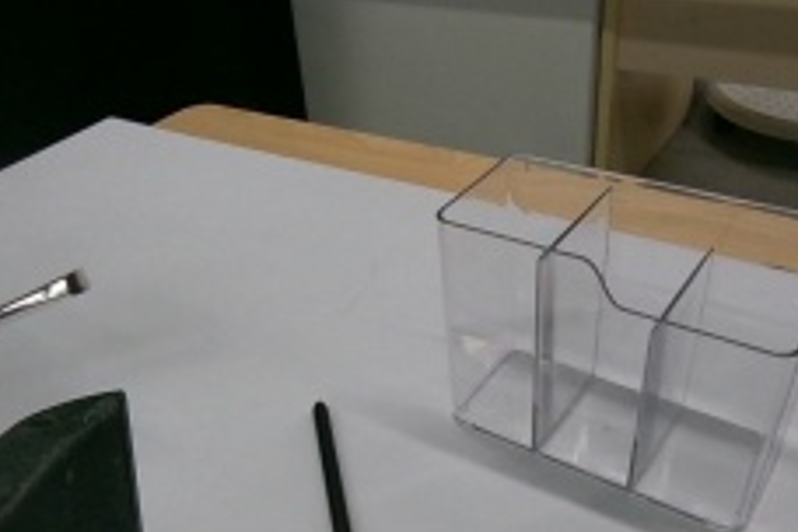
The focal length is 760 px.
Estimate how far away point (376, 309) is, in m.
0.408
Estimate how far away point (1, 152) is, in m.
1.386
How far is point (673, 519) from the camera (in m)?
0.286
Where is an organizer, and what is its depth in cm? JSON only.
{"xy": [638, 288], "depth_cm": 30.9}
